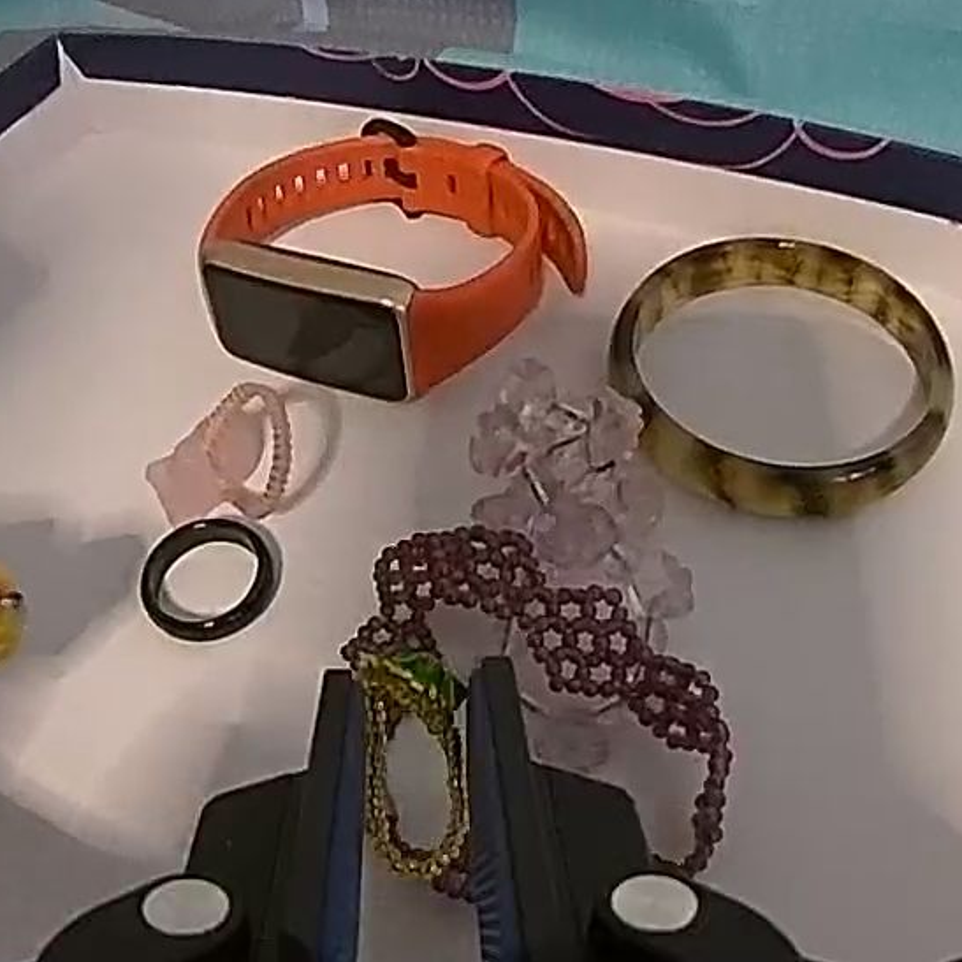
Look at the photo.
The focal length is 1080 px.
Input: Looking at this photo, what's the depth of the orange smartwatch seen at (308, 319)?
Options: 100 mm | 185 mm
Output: 185 mm
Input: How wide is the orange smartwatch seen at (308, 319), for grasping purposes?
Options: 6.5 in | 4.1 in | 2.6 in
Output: 2.6 in
